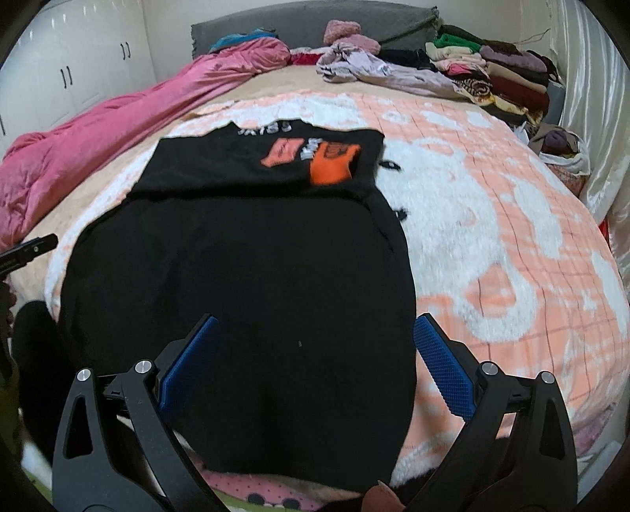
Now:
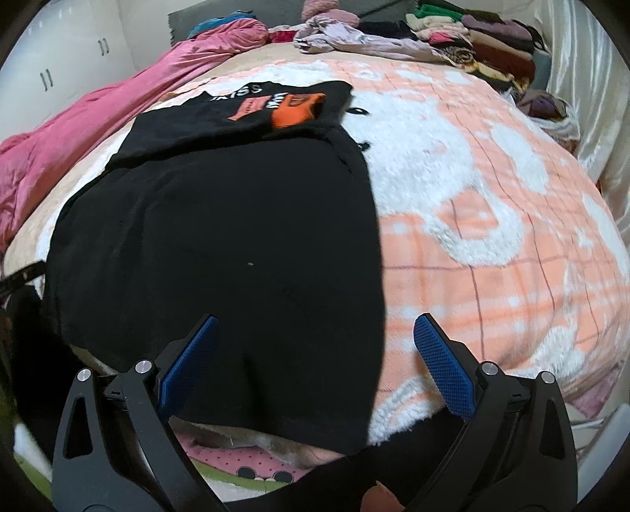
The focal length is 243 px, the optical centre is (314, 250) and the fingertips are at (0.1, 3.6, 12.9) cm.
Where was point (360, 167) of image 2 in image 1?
[400, 243]
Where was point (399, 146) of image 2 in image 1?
[434, 216]
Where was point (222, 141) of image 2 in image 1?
[256, 192]
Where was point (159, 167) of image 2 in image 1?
[186, 209]
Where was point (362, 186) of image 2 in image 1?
[402, 265]
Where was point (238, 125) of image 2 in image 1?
[273, 175]
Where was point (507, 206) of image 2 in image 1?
[524, 280]
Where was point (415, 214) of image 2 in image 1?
[447, 296]
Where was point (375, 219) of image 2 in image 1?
[414, 305]
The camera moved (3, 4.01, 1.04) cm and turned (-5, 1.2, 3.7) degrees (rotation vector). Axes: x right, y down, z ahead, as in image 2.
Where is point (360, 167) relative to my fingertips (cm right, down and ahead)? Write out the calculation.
Same point in image 1: (400, 243)
Lens distortion: too large to triangulate
Depth ~ 18.2 cm
Right of the camera ~ 3.6 cm
Down from the camera ~ -6.6 cm
Offset = (right, down, depth) - fingertips = (3.6, -6.6, 18.2) - (0.1, 3.6, 12.9) = (3.5, -10.2, 5.3) cm
If I closed now, would that point be between the fingertips? no
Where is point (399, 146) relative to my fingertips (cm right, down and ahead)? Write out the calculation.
Same point in image 1: (434, 216)
Lens distortion: too large to triangulate
Depth ~ 21.1 cm
Right of the camera ~ 8.3 cm
Down from the camera ~ -10.2 cm
Offset = (right, down, depth) - fingertips = (8.3, -10.2, 21.1) - (0.1, 3.6, 12.9) = (8.2, -13.8, 8.2) cm
If I closed now, would that point be between the fingertips? no
